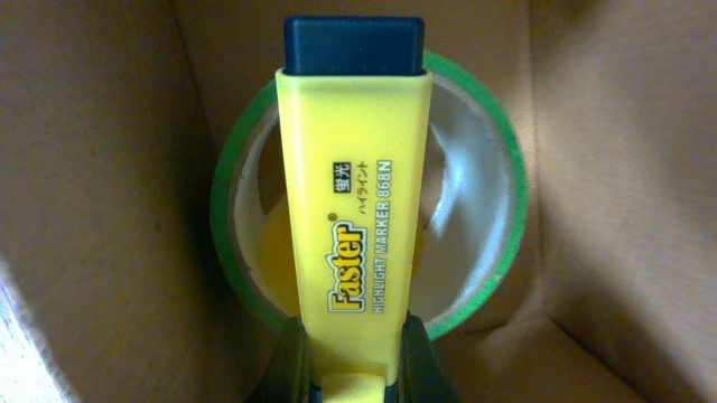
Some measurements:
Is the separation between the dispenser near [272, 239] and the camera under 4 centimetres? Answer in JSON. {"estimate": null}
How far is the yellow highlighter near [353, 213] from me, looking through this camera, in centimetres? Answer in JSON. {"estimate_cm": 6.5}
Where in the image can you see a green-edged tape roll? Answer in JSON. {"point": [500, 191]}
